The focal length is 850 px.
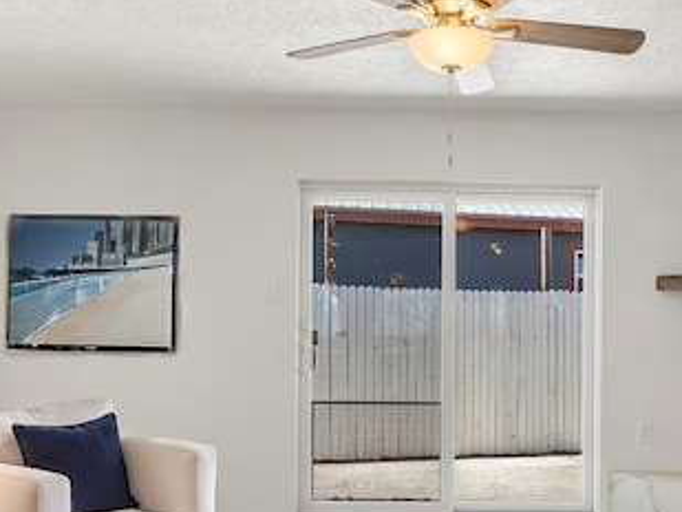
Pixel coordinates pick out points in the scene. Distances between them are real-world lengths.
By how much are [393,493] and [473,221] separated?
1.69 metres

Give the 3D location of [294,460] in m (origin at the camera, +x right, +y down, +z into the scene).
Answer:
(-0.26, 1.18, 4.91)

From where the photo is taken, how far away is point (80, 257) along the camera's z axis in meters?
5.18

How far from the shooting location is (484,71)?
3.12 metres

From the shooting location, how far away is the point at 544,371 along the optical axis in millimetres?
4989

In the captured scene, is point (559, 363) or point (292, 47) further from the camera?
point (559, 363)

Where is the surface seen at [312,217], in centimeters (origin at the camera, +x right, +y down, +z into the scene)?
(-16, -22, 517)

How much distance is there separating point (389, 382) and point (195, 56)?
6.87 feet

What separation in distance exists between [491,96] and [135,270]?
2.25 m

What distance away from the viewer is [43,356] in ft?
17.0

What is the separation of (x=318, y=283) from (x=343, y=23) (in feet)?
6.22

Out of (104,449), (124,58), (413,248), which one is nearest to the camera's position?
(104,449)

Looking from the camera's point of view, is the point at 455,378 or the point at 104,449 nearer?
the point at 104,449

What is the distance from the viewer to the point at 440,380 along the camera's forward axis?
16.2 ft

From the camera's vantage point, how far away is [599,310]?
4758 mm

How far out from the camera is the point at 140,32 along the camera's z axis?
12.7 ft

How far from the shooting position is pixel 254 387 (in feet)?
16.3

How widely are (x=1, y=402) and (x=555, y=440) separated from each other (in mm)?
3239

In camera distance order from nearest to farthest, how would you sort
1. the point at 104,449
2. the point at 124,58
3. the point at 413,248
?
the point at 104,449
the point at 124,58
the point at 413,248

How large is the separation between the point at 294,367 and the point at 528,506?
5.28 ft

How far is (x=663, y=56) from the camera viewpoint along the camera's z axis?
12.4 feet

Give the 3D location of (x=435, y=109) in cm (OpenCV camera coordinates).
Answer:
(55, -83, 490)

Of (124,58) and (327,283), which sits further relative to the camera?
(327,283)
